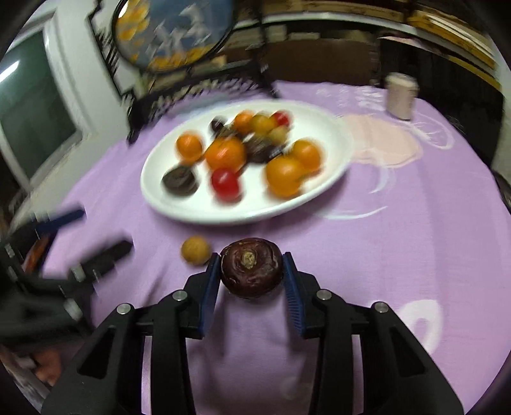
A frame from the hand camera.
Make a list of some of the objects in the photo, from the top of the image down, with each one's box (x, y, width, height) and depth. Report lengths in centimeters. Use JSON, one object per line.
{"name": "white oval plate", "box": [141, 100, 214, 124], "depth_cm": 20.6}
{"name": "orange fruit", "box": [233, 110, 21, 24], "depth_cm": 26.2}
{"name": "red fruit", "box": [271, 110, 20, 17], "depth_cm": 25.4}
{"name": "orange fruit", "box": [250, 114, 28, 22], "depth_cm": 24.4}
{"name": "small yellow-brown fruit", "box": [268, 125, 21, 22], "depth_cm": 22.9}
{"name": "orange fruit", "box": [176, 131, 27, 33], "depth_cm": 22.7}
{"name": "orange fruit", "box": [204, 137, 42, 35], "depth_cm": 19.7}
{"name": "orange fruit", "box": [289, 139, 33, 34], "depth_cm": 17.7}
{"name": "orange fruit", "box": [265, 155, 41, 43], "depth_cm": 15.8}
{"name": "red fruit", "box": [211, 168, 29, 34], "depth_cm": 17.2}
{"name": "small yellow-brown fruit", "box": [181, 236, 31, 30], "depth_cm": 14.6}

